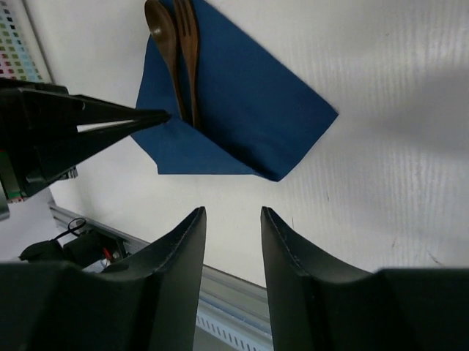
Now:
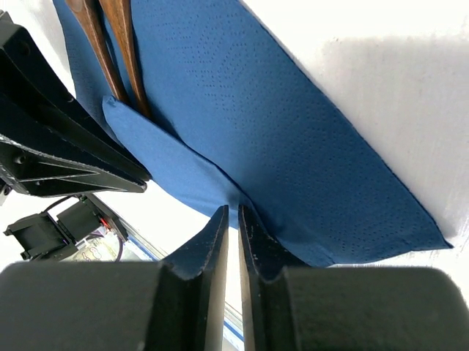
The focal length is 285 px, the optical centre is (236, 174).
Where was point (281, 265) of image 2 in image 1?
on the gripper
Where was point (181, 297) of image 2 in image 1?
on the gripper
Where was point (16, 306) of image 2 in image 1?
on the gripper
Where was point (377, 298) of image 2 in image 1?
on the gripper
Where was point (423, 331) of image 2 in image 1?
on the gripper
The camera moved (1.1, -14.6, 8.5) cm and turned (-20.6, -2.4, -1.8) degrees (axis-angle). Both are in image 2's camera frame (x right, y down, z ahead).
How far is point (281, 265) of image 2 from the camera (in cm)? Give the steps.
Match in image 1: it moves with the camera, so can't triangulate
Estimated depth ~ 7.5 cm
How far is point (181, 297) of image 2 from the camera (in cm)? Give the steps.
Match in image 1: it moves with the camera, so can't triangulate
Estimated depth ~ 4.4 cm
